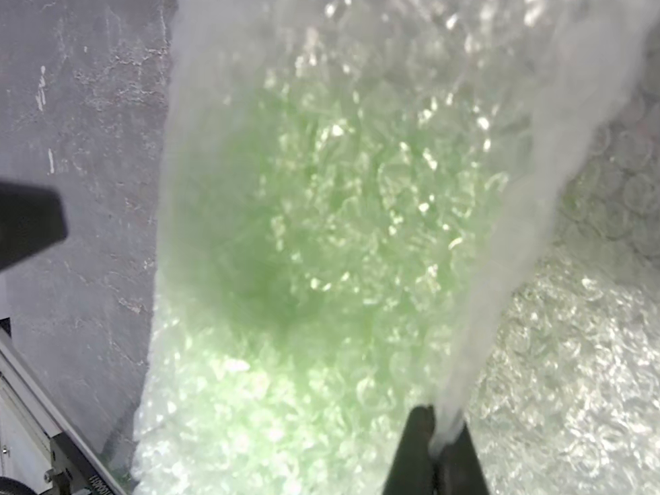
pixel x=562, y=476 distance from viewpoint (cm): 14
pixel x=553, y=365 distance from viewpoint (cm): 14
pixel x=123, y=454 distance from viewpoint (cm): 42
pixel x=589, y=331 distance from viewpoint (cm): 13
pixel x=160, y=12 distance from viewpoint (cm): 26
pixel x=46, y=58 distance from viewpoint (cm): 39
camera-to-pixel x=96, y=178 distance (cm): 36
